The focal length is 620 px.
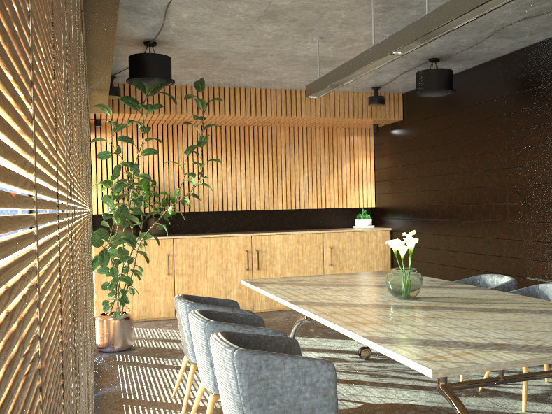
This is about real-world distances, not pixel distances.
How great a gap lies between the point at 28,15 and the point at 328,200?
10418 mm

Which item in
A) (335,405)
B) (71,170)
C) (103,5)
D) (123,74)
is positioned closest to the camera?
(71,170)

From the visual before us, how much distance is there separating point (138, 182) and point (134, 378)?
15.1ft

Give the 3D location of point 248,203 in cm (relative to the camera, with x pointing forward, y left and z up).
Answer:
(1054, 47, 6)

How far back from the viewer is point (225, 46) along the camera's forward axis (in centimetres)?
697

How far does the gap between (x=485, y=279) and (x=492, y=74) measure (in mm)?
2871

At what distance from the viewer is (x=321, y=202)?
10954mm

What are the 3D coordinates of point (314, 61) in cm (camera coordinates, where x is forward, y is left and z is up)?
(774, -48, 182)

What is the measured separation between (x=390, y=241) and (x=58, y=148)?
417 cm

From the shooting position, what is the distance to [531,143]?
7.11m

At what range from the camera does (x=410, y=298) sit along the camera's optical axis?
489 cm

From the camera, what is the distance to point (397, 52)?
4884mm

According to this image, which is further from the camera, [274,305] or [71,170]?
[274,305]

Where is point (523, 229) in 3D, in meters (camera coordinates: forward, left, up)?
(7.27, -2.94, -0.27)

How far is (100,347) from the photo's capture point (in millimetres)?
7429

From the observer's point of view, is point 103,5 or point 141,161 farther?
point 141,161

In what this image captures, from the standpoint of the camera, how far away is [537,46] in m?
6.98

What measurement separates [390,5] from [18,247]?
18.4 ft

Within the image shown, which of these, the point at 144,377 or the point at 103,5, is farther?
the point at 144,377

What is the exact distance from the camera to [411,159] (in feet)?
32.4

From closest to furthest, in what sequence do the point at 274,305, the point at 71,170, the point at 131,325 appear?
the point at 71,170, the point at 131,325, the point at 274,305

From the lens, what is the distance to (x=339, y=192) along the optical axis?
1101 cm

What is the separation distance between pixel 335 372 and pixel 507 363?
3.12 feet
